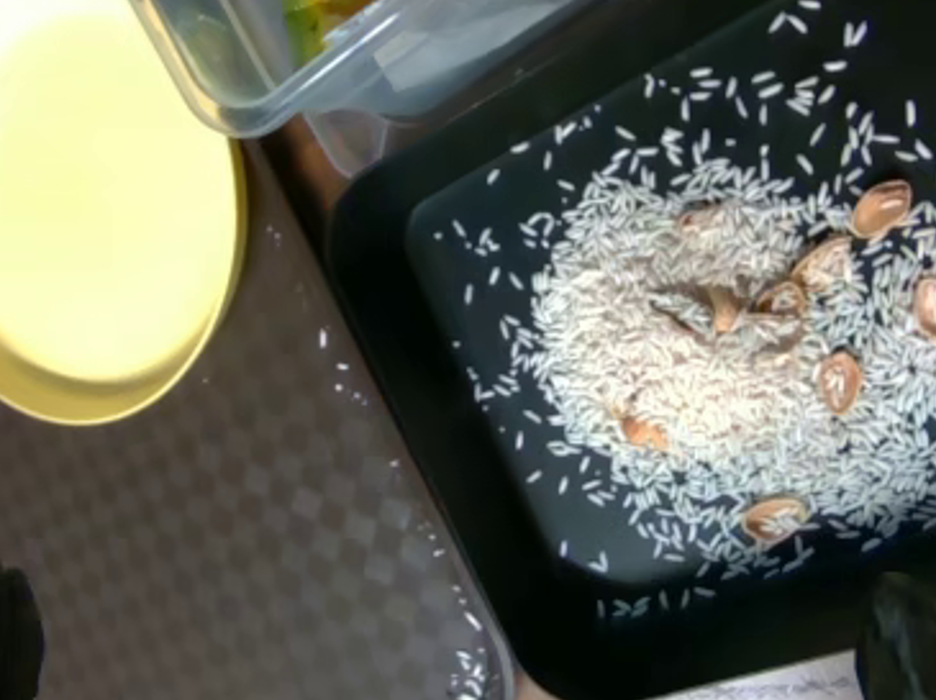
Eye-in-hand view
The gripper's remaining advance to be level with the plate at x=67, y=180 is 280 millimeters.
Seen from the wrist camera, the plate at x=67, y=180 is offset from the fingertips by 161 millimeters to the left.
